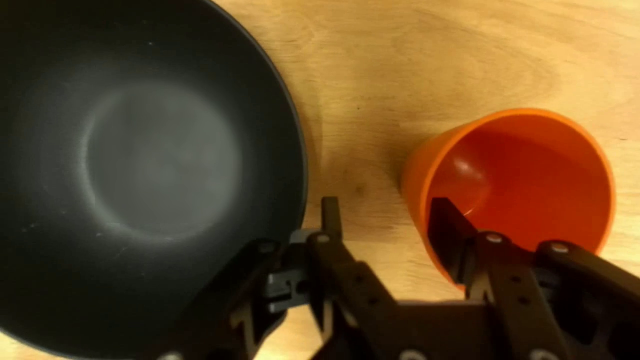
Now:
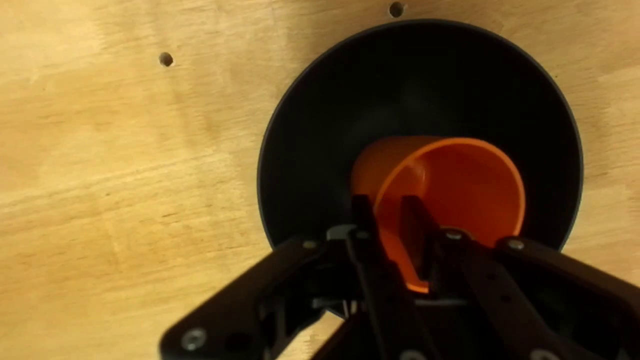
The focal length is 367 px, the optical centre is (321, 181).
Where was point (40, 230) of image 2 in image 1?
out of view
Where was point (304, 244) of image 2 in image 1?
on the gripper
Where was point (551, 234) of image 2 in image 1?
hidden
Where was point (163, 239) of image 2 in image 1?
out of view
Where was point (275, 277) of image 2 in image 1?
on the gripper
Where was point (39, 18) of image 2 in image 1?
out of view
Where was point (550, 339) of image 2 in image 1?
on the gripper
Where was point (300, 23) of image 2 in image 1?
out of view
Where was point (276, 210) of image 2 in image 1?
out of view
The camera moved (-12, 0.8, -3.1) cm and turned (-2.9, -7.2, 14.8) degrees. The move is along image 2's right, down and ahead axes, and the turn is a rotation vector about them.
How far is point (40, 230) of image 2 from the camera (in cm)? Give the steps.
Same point in image 1: out of view, so can't triangulate
Estimated depth: about 28.3 cm
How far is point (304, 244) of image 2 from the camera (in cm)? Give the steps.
Same point in image 1: it moves with the camera, so can't triangulate
Estimated depth: about 11.9 cm
